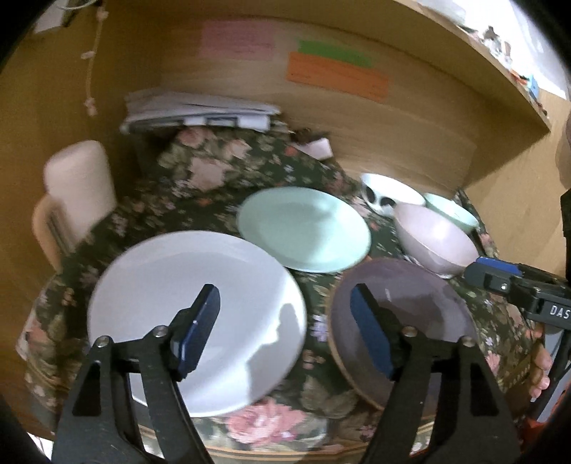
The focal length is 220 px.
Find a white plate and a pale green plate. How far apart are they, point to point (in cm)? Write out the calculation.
White plate: pixel (256, 339), depth ≈ 16.4 cm
Pale green plate: pixel (308, 229), depth ≈ 30.6 cm
Gap in the image plane ≈ 10.6 cm
Depth gap = 30.6 - 16.4 = 14.2 cm
Total distance = sqrt(gap in the image plane^2 + depth gap^2) = sqrt(10.6^2 + 14.2^2) = 17.7 cm
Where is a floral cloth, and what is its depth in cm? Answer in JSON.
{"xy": [312, 416], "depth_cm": 12.1}
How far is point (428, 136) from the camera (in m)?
0.391
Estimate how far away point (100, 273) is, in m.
0.166
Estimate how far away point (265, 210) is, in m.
0.322
